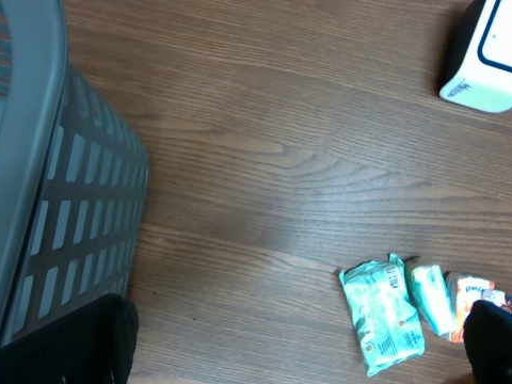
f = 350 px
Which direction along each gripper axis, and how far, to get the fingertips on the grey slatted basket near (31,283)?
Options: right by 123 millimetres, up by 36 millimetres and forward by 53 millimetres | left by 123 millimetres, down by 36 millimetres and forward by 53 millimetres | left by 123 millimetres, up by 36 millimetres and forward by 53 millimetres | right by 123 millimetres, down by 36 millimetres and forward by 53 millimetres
left by 123 millimetres, down by 36 millimetres and forward by 53 millimetres
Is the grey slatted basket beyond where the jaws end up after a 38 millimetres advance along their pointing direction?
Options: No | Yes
Yes
